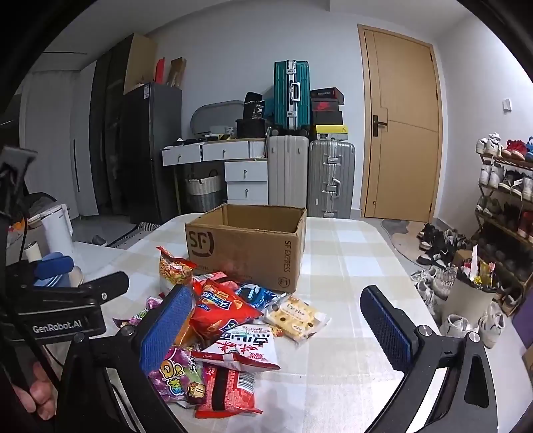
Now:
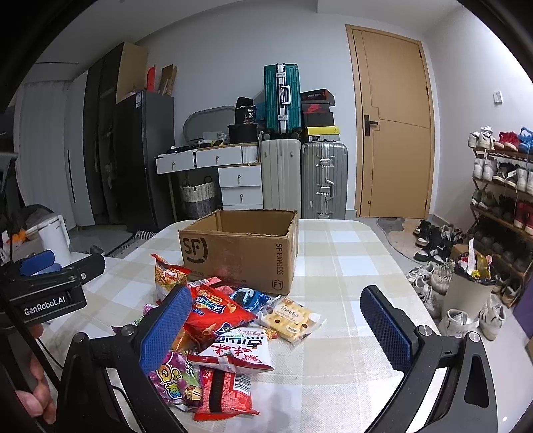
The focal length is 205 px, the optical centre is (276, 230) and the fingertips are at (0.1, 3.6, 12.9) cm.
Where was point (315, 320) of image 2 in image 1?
[320, 319]
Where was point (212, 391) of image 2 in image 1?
[215, 388]
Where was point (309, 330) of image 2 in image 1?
[314, 329]
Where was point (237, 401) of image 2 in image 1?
[241, 399]
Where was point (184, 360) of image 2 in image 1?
[187, 356]
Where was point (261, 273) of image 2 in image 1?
[268, 270]
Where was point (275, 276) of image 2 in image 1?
[282, 273]
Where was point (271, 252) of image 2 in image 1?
[279, 249]
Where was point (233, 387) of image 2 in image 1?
[237, 385]
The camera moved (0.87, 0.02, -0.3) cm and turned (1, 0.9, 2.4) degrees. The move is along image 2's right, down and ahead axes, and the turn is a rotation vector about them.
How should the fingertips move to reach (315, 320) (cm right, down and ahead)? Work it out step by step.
In image 1: (320, 319)
Lens distortion: small
With the camera's turn undone = (320, 319) rotated by (-1, -0.9, -2.4) degrees = (321, 321)
Shift in x = 321 - 315 = 6 px, too small to triangulate
Depth ≈ 26.1 cm
Right of the camera ≈ 5.4 cm
Down from the camera ≈ 12.3 cm
From the fingertips = (right, down, depth) - fingertips = (5.4, 12.3, 26.1) - (0.1, 3.6, 12.9) = (5.3, 8.7, 13.2) cm
Is that point where the fingertips would close? no
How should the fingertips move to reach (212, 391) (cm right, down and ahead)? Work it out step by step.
In image 1: (215, 388)
Lens distortion: too large to triangulate
Depth ≈ 15.0 cm
Right of the camera ≈ -6.5 cm
Down from the camera ≈ 16.0 cm
From the fingertips = (right, down, depth) - fingertips = (-6.5, 16.0, 15.0) - (0.1, 3.6, 12.9) = (-6.6, 12.4, 2.1) cm
Is that point where the fingertips would close? no
